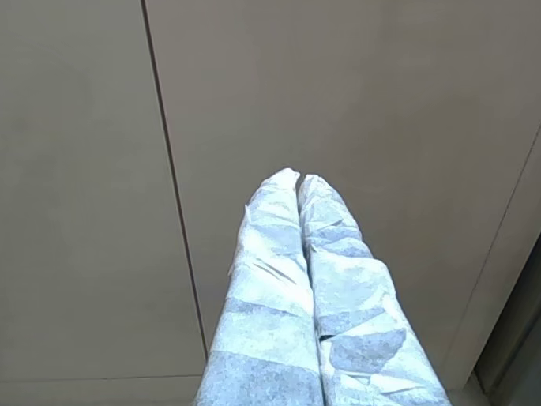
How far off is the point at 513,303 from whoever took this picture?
Somewhere near 37.3 in.

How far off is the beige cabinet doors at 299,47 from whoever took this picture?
Somewhere near 22.1 in.

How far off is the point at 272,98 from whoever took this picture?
Somewhere near 23.7 in.

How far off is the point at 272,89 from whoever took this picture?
Somewhere near 23.4 in.

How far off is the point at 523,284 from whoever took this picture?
Somewhere near 35.8 in.

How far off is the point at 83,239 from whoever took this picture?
Somewhere near 29.0 in.

